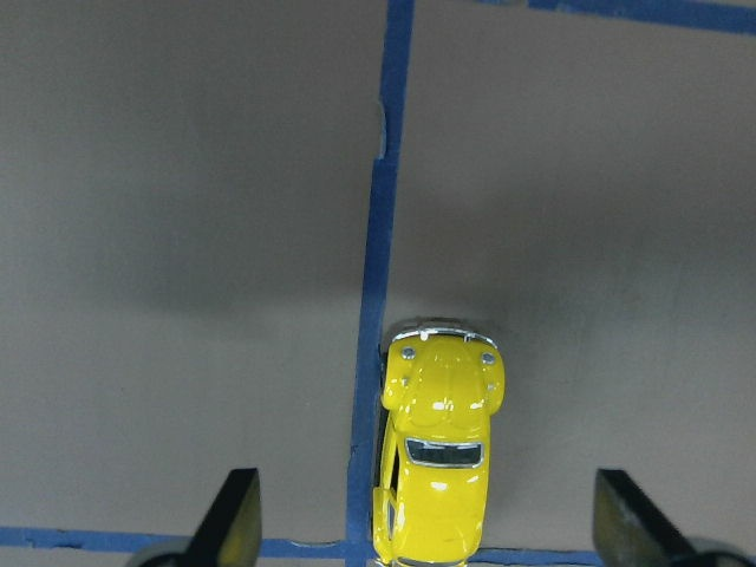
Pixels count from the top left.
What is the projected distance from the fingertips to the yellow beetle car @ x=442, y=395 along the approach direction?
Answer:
0.050m
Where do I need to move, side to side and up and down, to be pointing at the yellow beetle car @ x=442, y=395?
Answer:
0.010m right / 0.010m up
